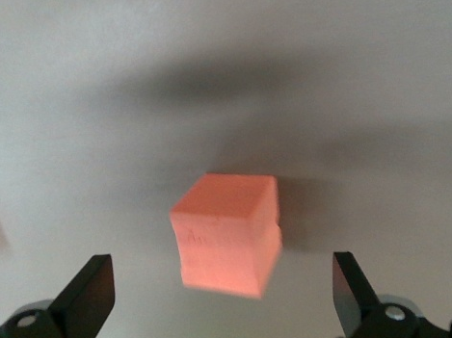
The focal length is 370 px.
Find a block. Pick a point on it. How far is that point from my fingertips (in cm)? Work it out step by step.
Where the fingertips would meet: at (223, 258), depth ≈ 16.4 cm
Block: at (225, 220), depth ≈ 22.9 cm
Ahead = object depth - fingertip depth = 22.9 - 16.4 = 6.5 cm
Right of the fingertips ≈ -0.3 cm
Down from the fingertips ≈ 0.0 cm
Straight-line distance = √(ahead² + right² + down²) = √(6.5² + (-0.3)² + 0.0²) = 6.5 cm
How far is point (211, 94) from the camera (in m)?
0.279
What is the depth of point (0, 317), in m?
0.473
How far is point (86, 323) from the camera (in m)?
0.123
